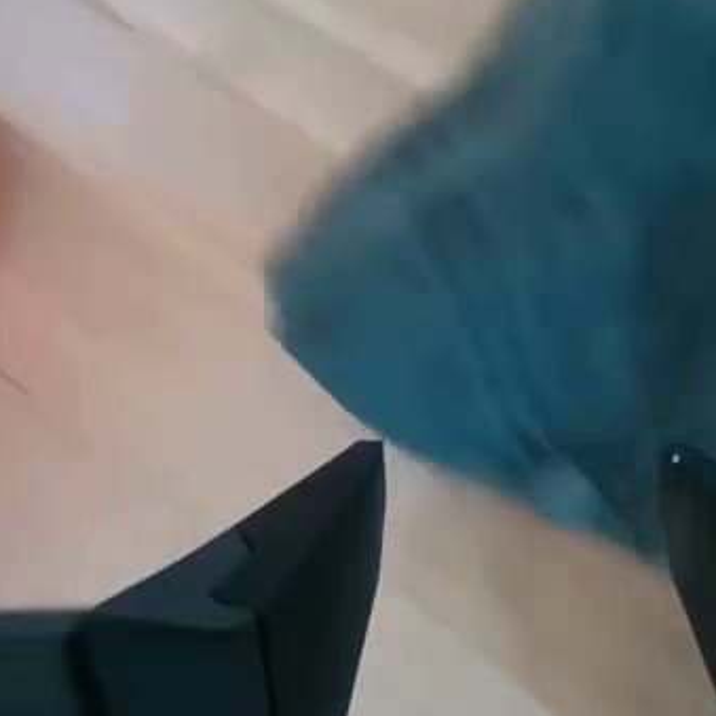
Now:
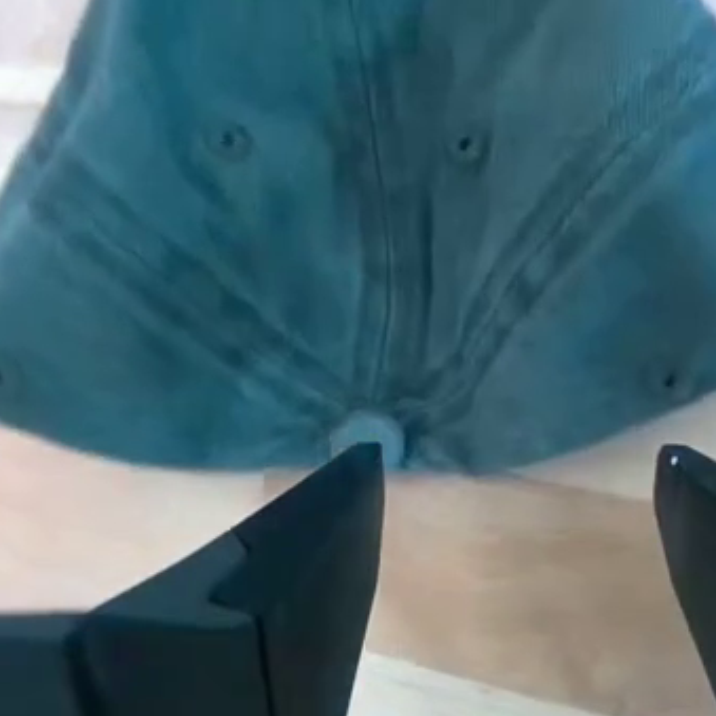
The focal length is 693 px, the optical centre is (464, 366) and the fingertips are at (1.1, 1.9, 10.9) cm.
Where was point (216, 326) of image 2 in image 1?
[496, 351]
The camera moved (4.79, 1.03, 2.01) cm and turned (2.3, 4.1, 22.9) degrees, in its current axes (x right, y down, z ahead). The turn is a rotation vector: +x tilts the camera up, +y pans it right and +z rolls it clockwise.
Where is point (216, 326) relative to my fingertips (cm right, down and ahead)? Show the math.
In image 1: (496, 351)
Lens distortion: small
Corrected for the turn = (496, 351) rotated by (-2.3, -4.1, -22.9) degrees = (445, 377)
Shift in x = 445 - 216 = 229 px
Pixels from centre = 445 - 464 = -19 px
Depth = (focal length · move right - pixels from centre · move ahead) / shift = (693 · 4.79 - (-19) · 2.01) / 229 = (3319.47 - (-38.19)) / 229 = 3357.66 / 229 = 14.7 cm
Right of the camera = (x - centre x) · depth / focal length = (216 - 464) · 14.7 / 693 = -5.3 cm
Down from the camera = (y - centre y) · depth / focal length = (326 - 366) · 14.7 / 693 = -0.8 cm
From the fingertips = (right, down, depth) - fingertips = (-5.3, -0.8, 14.7) - (1.1, 1.9, 10.9) = (-6.4, -2.7, 3.8) cm
Between the fingers? no
